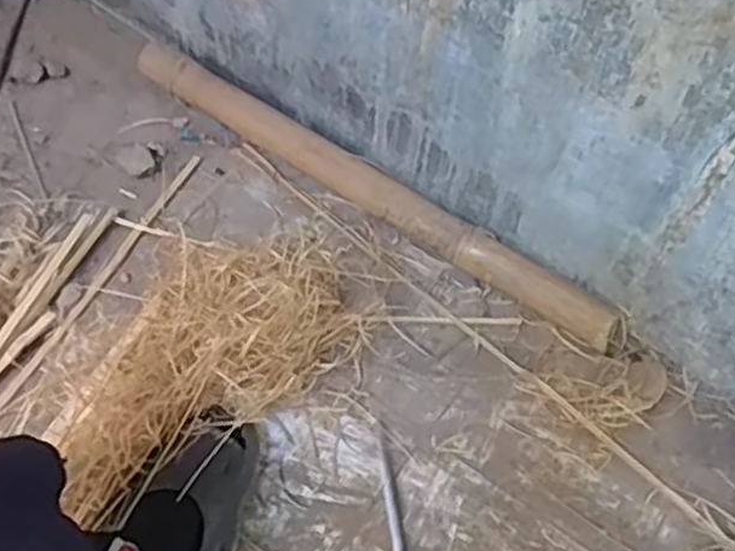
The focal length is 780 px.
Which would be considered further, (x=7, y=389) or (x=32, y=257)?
(x=32, y=257)

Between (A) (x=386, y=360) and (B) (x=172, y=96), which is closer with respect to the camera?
(A) (x=386, y=360)

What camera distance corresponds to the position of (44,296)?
1.09m

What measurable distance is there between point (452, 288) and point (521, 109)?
0.30 metres

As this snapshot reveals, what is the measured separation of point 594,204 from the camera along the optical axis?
1.00m

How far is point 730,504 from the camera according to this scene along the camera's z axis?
0.97m

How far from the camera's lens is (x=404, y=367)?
1.07 metres

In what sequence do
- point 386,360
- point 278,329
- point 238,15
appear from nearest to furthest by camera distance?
point 278,329 < point 386,360 < point 238,15

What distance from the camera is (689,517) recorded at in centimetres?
95.3

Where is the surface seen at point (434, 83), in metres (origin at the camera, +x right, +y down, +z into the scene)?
(0.090, -0.254, 1.043)

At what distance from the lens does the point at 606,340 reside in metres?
1.08

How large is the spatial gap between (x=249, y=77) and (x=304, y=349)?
535 mm

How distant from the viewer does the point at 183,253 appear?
3.429 ft

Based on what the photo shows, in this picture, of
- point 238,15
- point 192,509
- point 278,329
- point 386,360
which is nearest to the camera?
point 192,509

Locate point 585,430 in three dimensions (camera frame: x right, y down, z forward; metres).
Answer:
(0.289, 0.205, 1.018)

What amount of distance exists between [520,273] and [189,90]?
0.63m

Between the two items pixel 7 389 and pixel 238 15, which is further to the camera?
pixel 238 15

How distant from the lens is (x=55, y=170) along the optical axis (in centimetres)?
124.3

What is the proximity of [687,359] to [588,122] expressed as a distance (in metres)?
0.39

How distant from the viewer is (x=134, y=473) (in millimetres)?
887

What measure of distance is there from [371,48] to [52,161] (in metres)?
0.54

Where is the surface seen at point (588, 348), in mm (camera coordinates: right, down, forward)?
(312, 103, 1091)

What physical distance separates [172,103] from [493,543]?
33.79 inches
